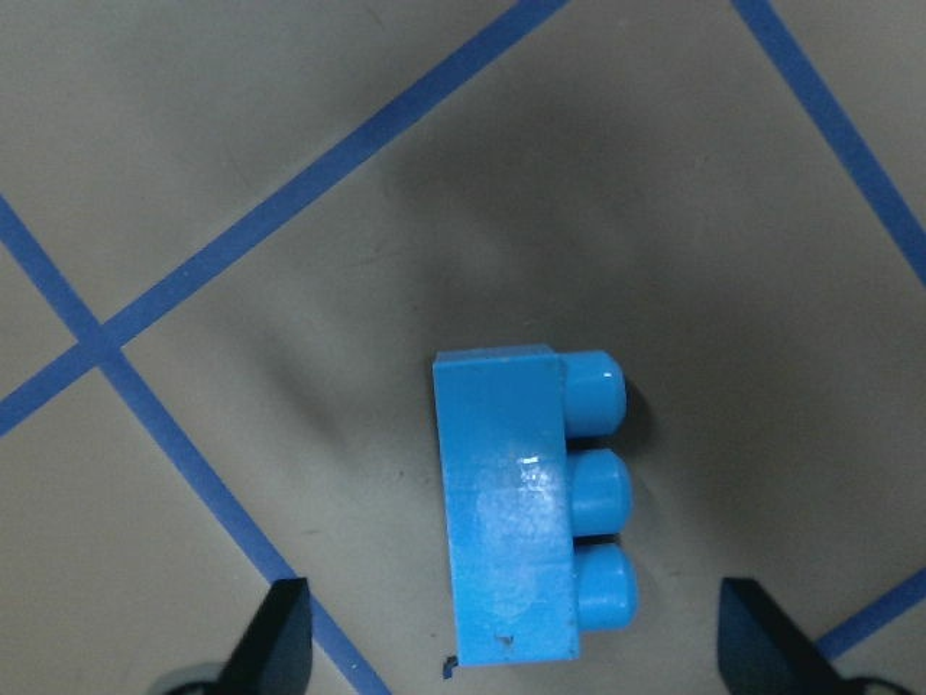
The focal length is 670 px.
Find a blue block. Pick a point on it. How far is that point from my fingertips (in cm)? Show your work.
Where the fingertips would meet: pixel (518, 591), depth: about 16.0 cm
Blue block: pixel (523, 495), depth: about 20.0 cm
Ahead = object depth - fingertip depth = 20.0 - 16.0 = 4.0 cm
Right of the fingertips: about 0.4 cm
Down from the fingertips: about -1.4 cm
Total distance = sqrt(ahead^2 + right^2 + down^2) = sqrt(4.0^2 + 0.4^2 + (-1.4)^2) = 4.3 cm
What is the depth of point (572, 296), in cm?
22.2
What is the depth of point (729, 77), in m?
0.21
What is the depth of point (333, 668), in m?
0.24
